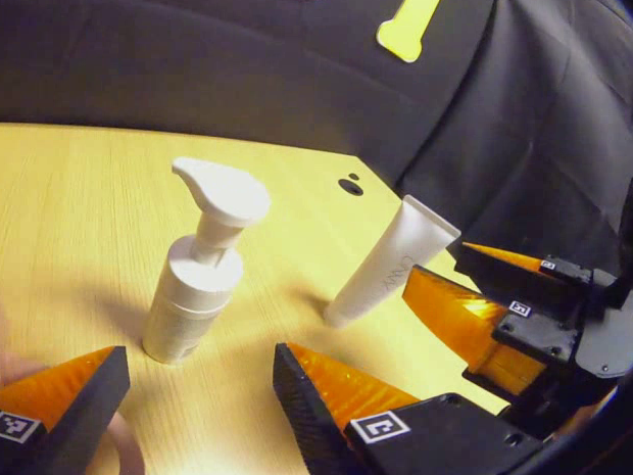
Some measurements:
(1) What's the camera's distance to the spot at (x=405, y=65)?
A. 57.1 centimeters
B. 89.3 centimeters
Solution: A
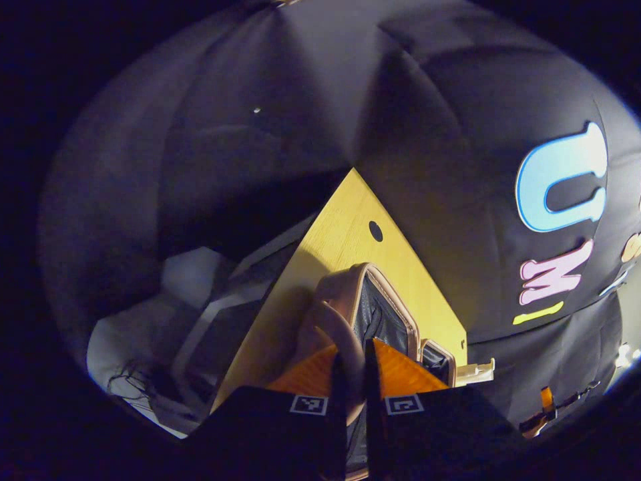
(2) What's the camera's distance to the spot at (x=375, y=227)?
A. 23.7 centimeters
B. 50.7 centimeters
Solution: B
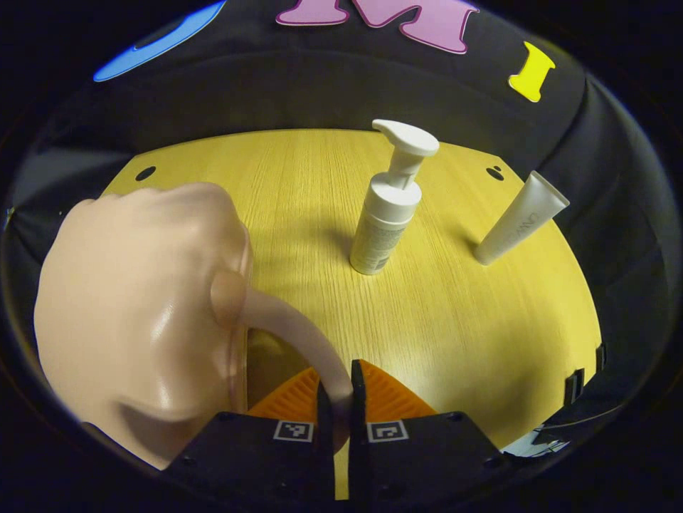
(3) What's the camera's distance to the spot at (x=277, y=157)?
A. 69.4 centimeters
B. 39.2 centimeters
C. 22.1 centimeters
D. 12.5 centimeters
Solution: B
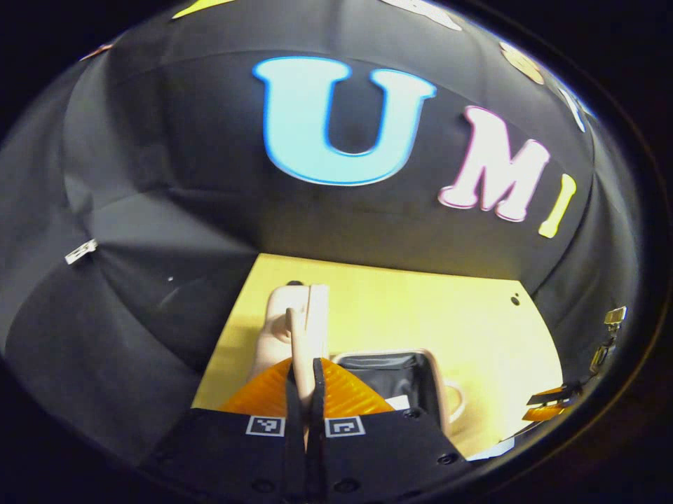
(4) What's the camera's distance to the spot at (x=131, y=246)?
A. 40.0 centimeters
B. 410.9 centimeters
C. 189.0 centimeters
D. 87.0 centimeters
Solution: A
